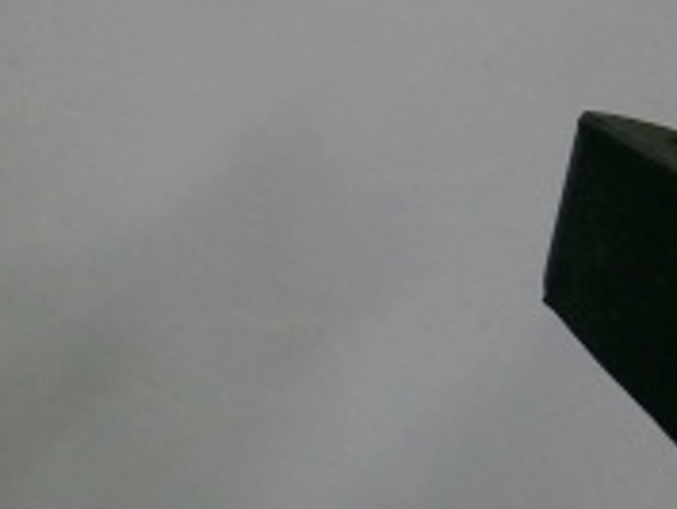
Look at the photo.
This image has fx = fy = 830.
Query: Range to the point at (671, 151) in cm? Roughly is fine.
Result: 9
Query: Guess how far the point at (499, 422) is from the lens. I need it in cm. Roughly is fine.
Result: 17
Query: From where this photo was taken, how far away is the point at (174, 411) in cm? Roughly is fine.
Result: 14
